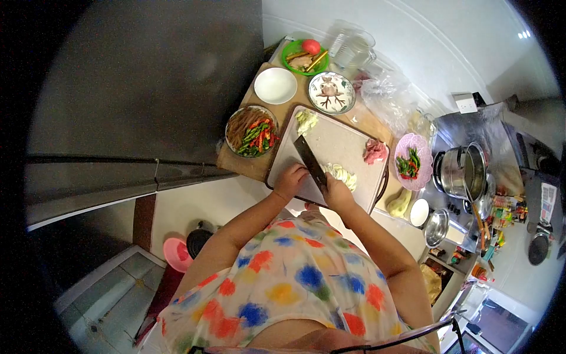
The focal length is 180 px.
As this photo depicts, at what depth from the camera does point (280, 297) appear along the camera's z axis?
0.679 ft

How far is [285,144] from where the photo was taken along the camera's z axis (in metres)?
0.574

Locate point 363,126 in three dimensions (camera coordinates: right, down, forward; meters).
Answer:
(0.241, -0.212, 0.631)

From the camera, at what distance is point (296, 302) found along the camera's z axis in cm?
20.5

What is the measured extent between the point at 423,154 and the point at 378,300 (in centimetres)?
72.3

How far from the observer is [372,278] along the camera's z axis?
0.843 feet

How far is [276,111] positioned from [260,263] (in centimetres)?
50.2

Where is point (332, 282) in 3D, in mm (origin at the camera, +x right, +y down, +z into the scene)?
(50, 153, 247)

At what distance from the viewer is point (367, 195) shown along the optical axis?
2.078ft

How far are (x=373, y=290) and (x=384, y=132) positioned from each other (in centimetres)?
60.1

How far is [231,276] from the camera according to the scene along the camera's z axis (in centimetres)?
23.1

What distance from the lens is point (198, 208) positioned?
137.0cm

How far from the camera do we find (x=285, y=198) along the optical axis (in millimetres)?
526

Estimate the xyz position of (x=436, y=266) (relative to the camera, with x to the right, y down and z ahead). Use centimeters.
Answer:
(144.8, 87.8, 135.2)

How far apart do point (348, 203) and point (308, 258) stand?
19.9cm

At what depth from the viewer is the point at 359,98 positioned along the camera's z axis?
0.597 meters

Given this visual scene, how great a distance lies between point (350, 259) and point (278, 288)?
136 millimetres
